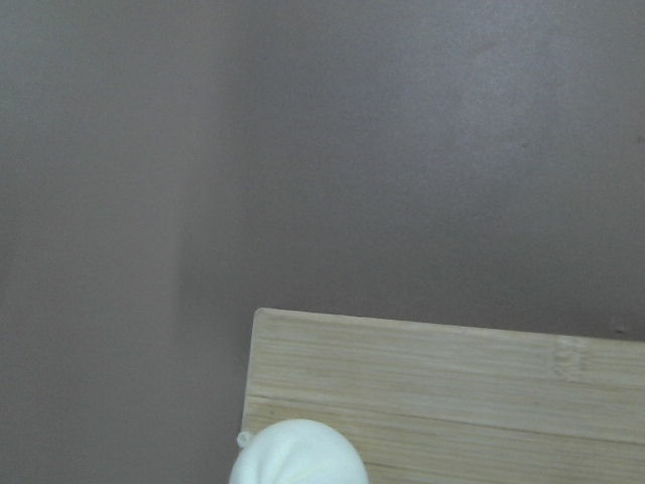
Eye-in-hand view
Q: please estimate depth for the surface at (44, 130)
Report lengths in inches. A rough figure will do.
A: Approximately 11in.
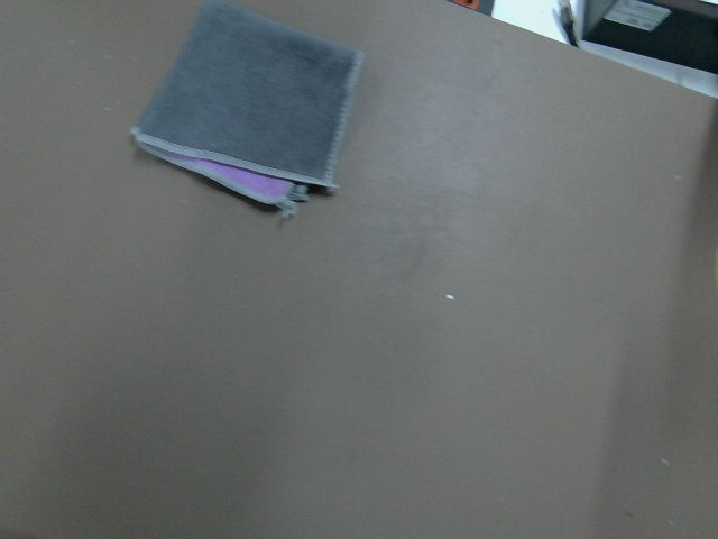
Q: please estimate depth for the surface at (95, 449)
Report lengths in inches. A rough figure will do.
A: Approximately 12in.
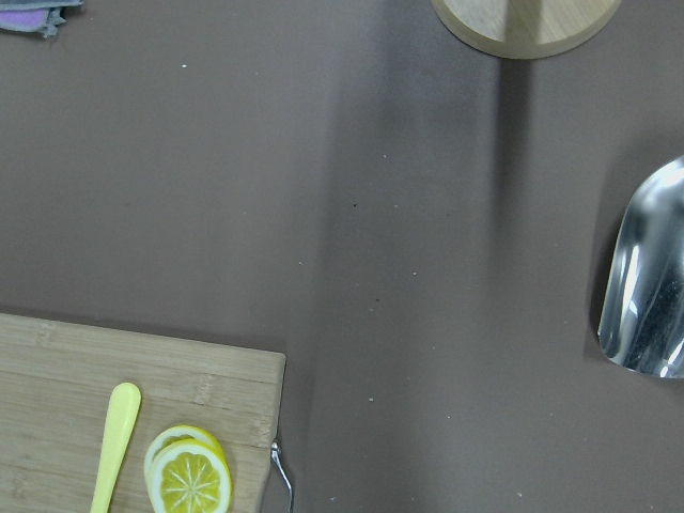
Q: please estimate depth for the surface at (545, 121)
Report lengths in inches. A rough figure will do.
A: Approximately 14in.
